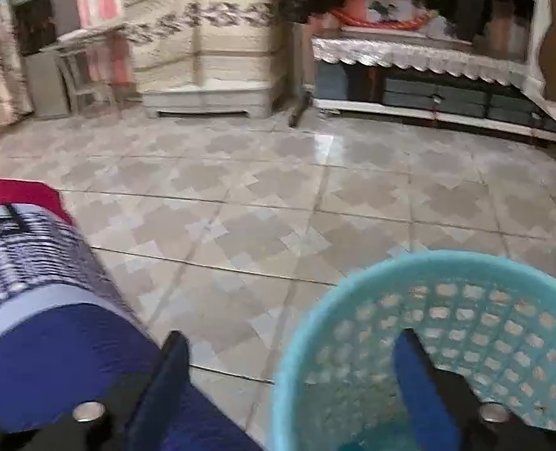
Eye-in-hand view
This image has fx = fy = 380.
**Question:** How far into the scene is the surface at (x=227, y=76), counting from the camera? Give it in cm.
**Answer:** I'd say 178.0 cm.

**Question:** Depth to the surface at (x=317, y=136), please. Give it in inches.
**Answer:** 66.6 in.

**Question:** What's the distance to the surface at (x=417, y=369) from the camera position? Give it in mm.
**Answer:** It's roughly 95 mm from the lens.

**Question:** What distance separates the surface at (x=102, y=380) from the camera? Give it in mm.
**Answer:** The camera is 193 mm from the surface at (x=102, y=380).

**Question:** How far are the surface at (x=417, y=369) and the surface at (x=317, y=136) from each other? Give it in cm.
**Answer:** approx 166.3 cm

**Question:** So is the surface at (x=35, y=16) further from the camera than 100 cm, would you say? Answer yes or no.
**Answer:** Yes

